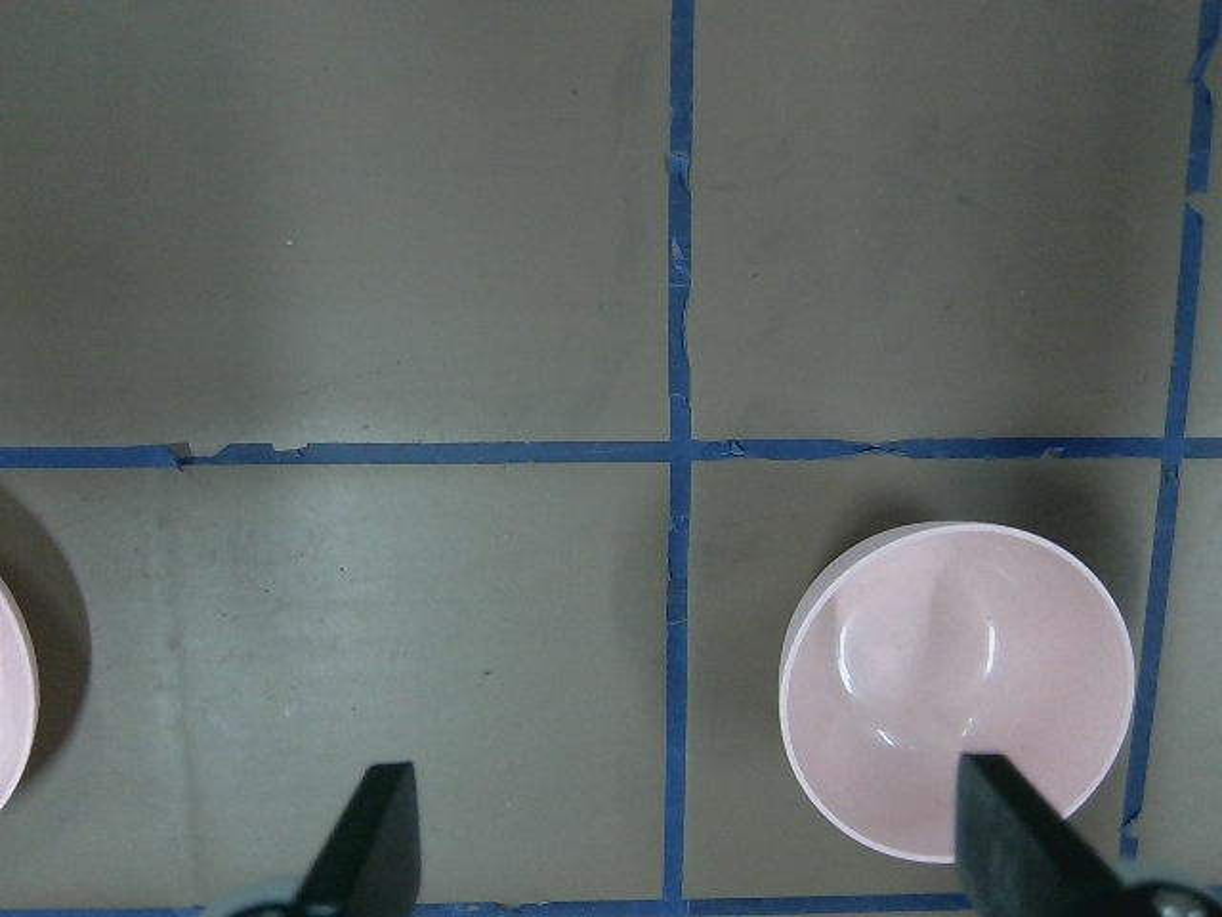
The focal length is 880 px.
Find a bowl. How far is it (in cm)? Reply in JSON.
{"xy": [953, 688], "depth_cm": 43.2}
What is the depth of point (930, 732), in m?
0.429
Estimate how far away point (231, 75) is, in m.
0.382
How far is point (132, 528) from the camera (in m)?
0.413
